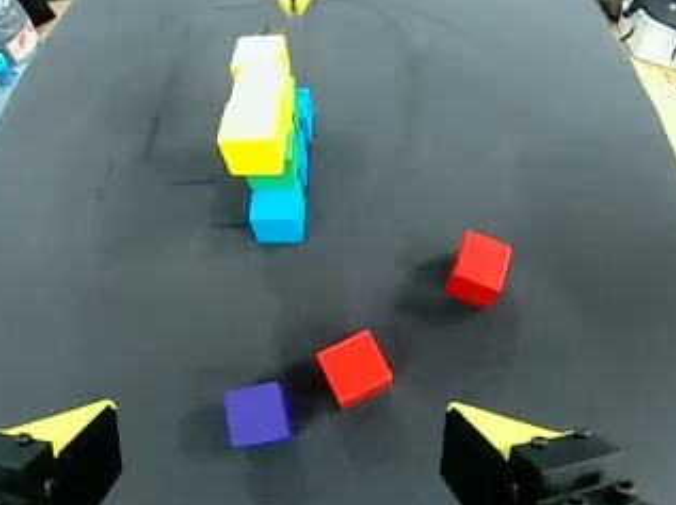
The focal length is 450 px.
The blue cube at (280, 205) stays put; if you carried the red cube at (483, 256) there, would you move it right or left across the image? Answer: left
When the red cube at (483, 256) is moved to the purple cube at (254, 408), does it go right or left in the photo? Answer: left
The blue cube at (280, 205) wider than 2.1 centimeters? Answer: Yes.
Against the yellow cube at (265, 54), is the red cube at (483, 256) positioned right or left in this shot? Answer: right
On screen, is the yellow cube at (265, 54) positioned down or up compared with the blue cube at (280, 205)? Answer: up
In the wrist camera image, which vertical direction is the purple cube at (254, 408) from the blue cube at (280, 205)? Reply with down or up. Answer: down
